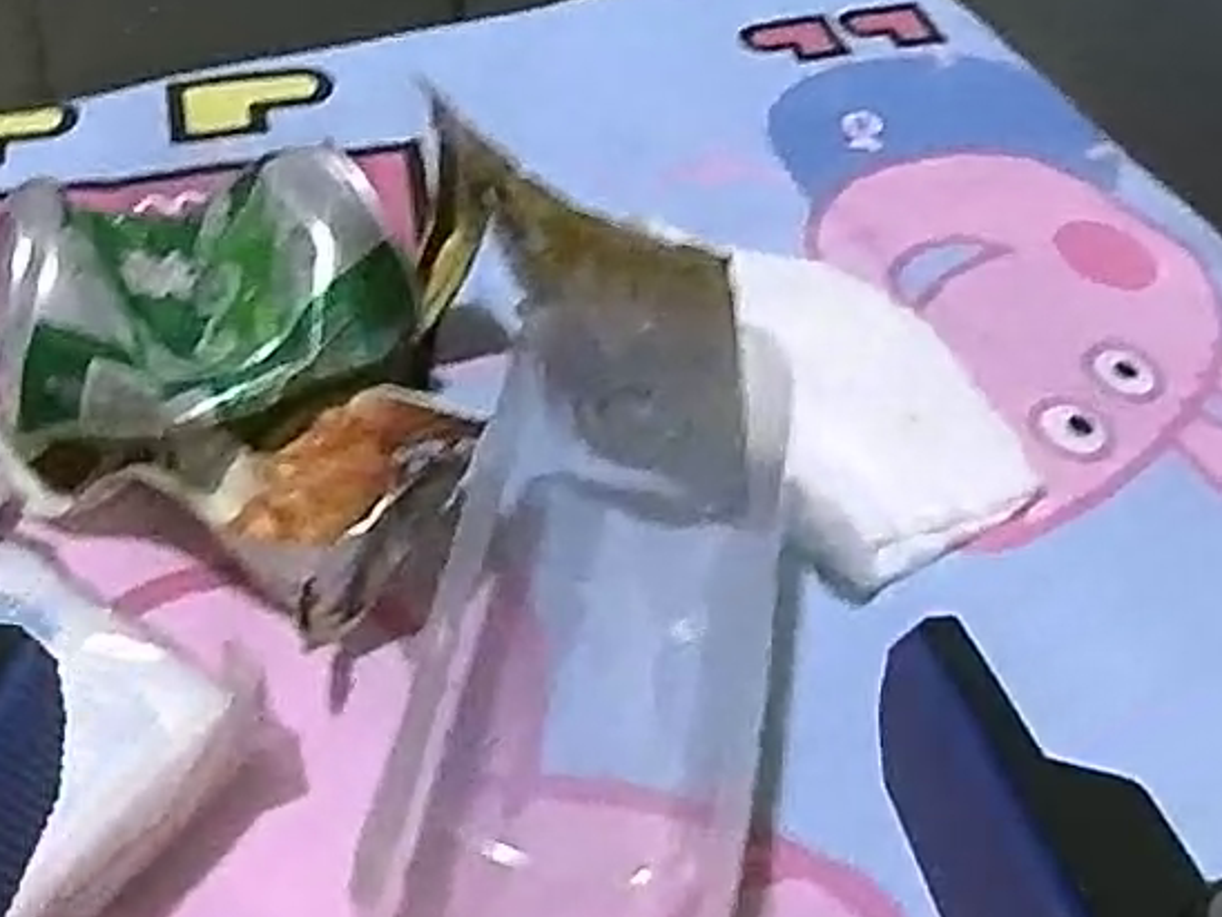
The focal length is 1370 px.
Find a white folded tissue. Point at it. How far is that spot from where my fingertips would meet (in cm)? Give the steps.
Where the fingertips would meet: at (467, 638), depth ≈ 13.1 cm
White folded tissue: at (879, 413), depth ≈ 32.6 cm
Ahead = object depth - fingertip depth = 32.6 - 13.1 = 19.5 cm
Right of the fingertips ≈ 10.1 cm
Down from the fingertips ≈ -0.2 cm
Distance = sqrt(ahead^2 + right^2 + down^2) = sqrt(19.5^2 + 10.1^2 + (-0.2)^2) = 22.0 cm
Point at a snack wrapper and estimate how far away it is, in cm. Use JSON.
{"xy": [355, 491], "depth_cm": 28.6}
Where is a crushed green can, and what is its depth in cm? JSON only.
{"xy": [199, 313], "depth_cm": 33.2}
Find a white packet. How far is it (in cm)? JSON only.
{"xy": [146, 739], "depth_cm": 23.2}
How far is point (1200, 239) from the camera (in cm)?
41.6
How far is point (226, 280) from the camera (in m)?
0.330
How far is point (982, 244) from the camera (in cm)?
40.9
